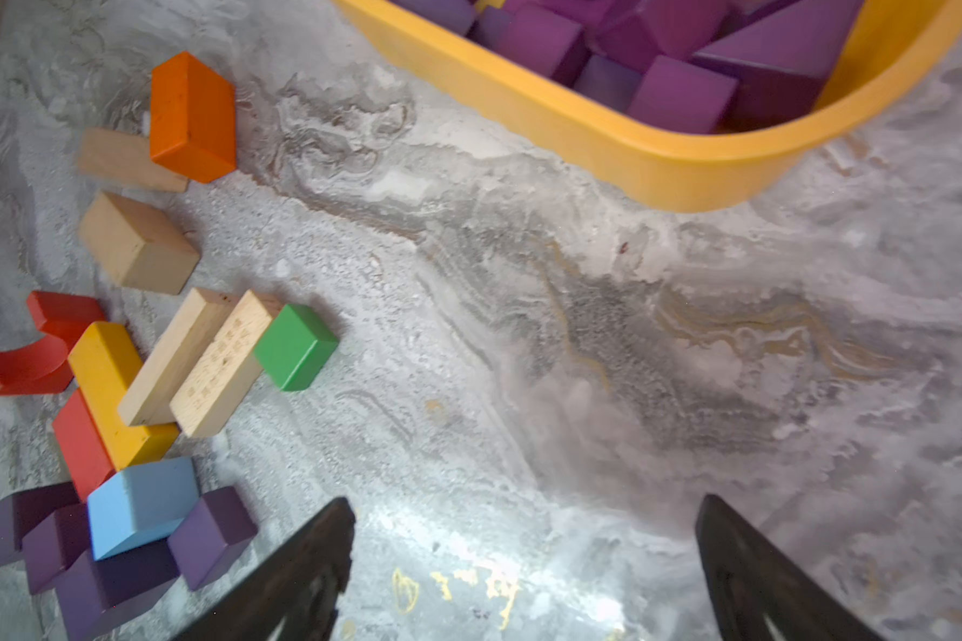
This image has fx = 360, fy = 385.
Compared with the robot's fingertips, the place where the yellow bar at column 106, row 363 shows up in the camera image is higher.
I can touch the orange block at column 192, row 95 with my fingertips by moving 0.191 m left, 0.098 m up and 0.176 m forward.
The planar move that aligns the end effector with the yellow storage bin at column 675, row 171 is 0.041 m right and 0.075 m up.
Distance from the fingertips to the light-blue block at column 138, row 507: 0.204 m.
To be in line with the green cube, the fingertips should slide 0.108 m left.
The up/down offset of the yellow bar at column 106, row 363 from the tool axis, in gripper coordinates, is 0.034 m down.
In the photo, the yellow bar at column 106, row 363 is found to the left of the gripper.
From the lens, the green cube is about 0.176 m away.
